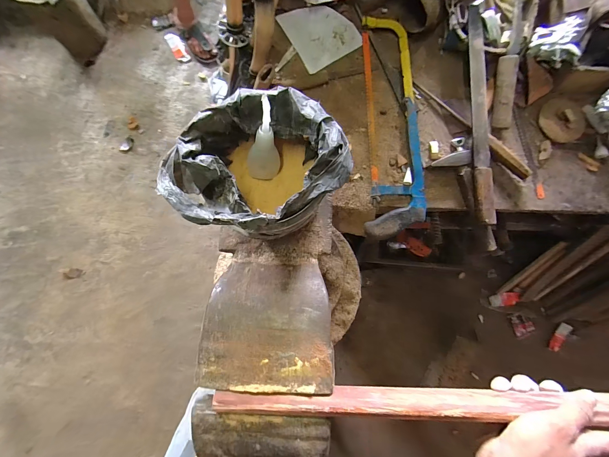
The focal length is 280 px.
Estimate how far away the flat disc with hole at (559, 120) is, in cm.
53.5
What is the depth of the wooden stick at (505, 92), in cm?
51.9
